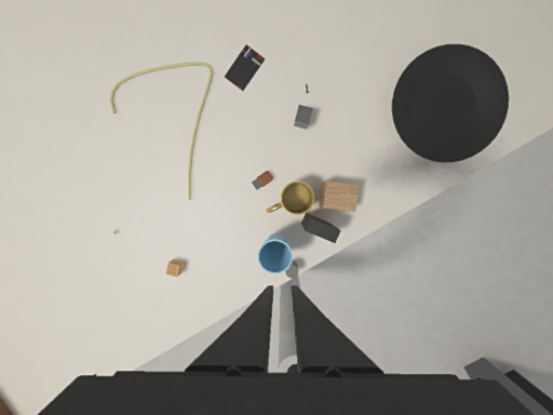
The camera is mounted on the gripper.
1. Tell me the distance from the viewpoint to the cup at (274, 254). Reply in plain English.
About 0.522 m.
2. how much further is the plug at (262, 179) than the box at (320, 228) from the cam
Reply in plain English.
0.080 m more distance.
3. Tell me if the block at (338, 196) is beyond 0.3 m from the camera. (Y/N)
Y
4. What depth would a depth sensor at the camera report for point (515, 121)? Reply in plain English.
It's roughly 0.508 m from the lens.
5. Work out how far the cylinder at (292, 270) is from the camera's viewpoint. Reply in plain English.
Roughly 0.507 m.
